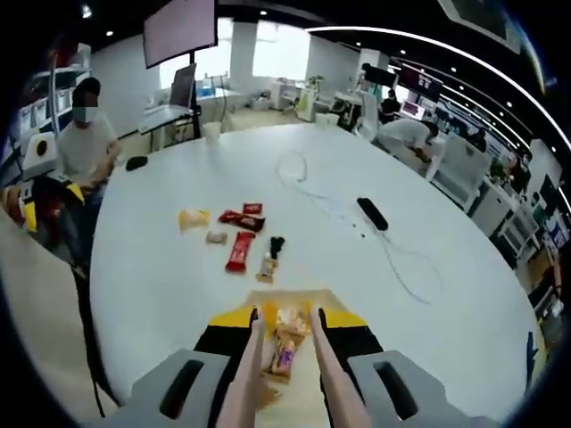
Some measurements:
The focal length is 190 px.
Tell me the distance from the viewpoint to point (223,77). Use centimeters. 342.0 cm
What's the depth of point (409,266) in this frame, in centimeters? 34.7 cm
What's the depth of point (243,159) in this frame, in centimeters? 58.6 cm
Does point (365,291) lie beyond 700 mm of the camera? no
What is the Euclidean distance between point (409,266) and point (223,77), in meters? 5.084 m
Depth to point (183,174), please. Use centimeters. 49.8 cm
